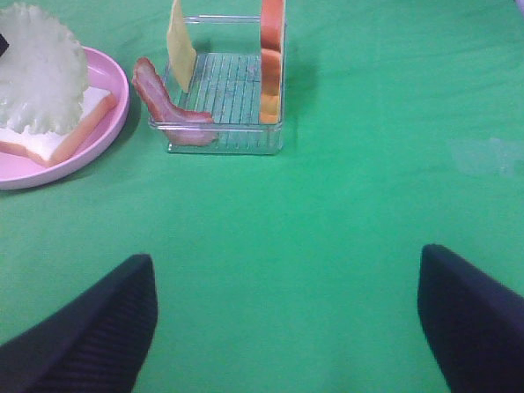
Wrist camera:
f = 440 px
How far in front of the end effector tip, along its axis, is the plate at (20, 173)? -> 31.7 centimetres
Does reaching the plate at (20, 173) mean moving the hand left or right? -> left
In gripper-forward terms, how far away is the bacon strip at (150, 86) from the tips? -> 33.6 centimetres
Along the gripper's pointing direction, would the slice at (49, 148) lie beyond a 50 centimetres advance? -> nope
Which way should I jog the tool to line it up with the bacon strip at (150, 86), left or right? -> left
